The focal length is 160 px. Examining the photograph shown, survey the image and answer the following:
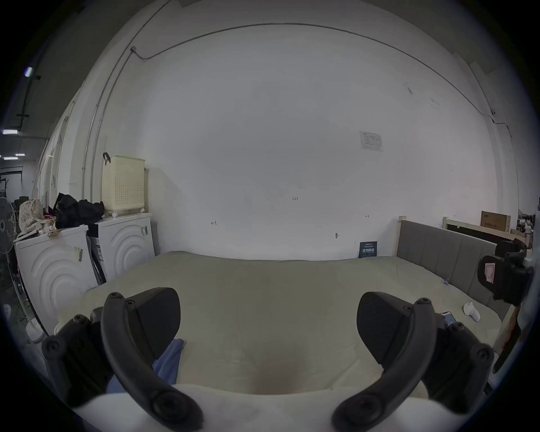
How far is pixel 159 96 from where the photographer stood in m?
1.140

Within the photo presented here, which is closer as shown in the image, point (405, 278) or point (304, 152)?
point (405, 278)

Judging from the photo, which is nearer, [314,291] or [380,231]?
[314,291]

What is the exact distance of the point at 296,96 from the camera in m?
1.065

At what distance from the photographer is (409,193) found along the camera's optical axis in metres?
1.071

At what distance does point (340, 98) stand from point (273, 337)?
1634mm

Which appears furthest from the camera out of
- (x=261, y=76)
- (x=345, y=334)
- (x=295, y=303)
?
(x=261, y=76)

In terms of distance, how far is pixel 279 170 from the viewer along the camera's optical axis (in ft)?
3.768

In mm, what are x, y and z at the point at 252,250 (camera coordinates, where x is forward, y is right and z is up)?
(1224, -141, -265)

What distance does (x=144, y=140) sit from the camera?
1202mm

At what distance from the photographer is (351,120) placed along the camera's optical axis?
3.440 ft

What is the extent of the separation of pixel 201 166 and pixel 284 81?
1023 mm

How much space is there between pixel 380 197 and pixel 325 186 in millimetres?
489

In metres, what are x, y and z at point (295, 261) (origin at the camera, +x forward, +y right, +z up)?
(1.128, 0.182, -0.330)

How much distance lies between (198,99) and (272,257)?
157.4 cm

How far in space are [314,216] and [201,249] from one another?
3.135 ft

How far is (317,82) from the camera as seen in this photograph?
40.48 inches

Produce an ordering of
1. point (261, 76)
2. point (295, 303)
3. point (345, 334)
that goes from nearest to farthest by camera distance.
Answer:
point (345, 334), point (295, 303), point (261, 76)

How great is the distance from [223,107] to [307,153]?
0.823 metres

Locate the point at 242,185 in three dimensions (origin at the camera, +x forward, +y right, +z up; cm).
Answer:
(118.0, -21.1, 23.9)

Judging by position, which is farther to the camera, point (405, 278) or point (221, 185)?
point (221, 185)

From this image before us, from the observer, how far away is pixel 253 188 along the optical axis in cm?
117.7

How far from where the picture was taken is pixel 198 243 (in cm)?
125.7
